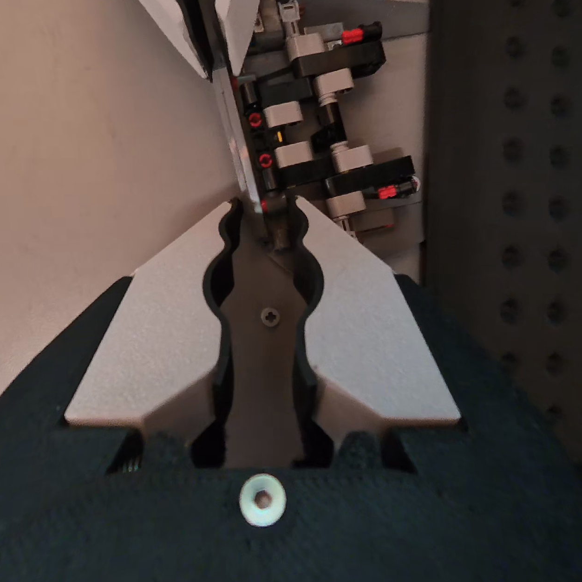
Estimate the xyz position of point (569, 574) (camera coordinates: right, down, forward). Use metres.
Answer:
(0.034, 0.034, 0.054)

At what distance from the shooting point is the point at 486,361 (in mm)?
78

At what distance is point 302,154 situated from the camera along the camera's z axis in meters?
0.140

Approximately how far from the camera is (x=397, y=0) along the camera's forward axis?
15.6 centimetres

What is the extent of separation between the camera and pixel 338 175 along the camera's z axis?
0.143m

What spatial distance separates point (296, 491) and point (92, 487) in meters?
0.027

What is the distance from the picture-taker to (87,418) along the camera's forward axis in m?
0.064

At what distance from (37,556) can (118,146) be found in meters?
0.134

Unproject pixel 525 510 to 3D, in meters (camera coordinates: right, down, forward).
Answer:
(0.032, 0.029, 0.059)

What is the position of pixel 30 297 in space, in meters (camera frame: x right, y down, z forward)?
(-0.101, 0.001, 0.139)

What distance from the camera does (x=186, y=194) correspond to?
0.483ft

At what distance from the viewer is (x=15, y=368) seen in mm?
141

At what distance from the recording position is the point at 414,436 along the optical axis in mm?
66

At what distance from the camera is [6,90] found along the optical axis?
0.126 metres
